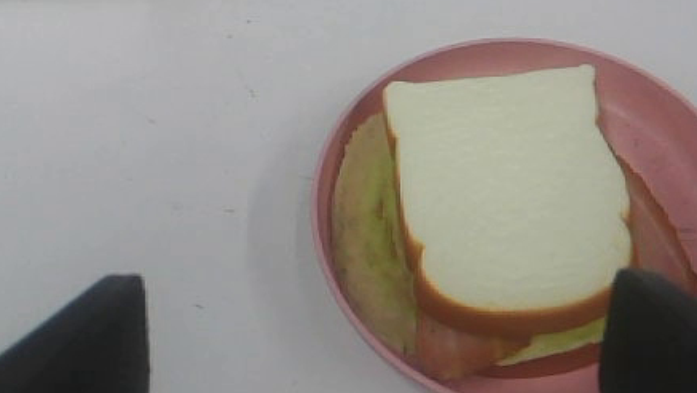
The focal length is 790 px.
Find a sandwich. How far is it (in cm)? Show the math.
Position in the image: (490, 216)
Endpoints: (419, 83), (564, 369)
Span in the image = √((564 - 419)² + (369 - 83)²) = 321 px
Actual span ≈ 15.1 cm
Distance from the camera = focal length · actual span / span in the image = 790 · 15.1 / 321 = 37.2 cm
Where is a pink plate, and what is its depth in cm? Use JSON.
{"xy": [653, 128], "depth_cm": 42.6}
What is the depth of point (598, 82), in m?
0.436
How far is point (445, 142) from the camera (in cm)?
37.8
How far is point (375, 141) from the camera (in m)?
0.417
